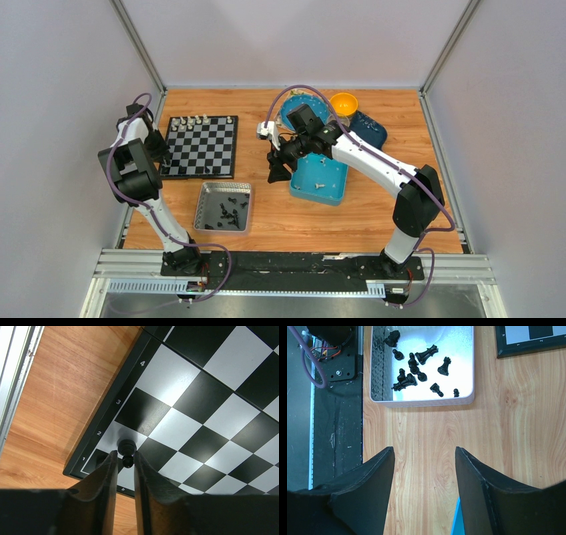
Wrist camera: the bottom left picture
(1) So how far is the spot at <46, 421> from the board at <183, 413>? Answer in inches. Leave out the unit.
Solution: 4.5
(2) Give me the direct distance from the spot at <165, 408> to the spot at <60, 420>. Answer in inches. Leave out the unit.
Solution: 3.5
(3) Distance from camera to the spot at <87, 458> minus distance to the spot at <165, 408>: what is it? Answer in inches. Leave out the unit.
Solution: 0.9
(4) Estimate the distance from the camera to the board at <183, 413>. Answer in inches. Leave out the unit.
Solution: 5.7
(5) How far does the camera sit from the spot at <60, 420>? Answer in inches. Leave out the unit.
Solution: 6.2
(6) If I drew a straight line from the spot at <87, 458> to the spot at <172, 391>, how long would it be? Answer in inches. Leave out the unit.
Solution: 3.6
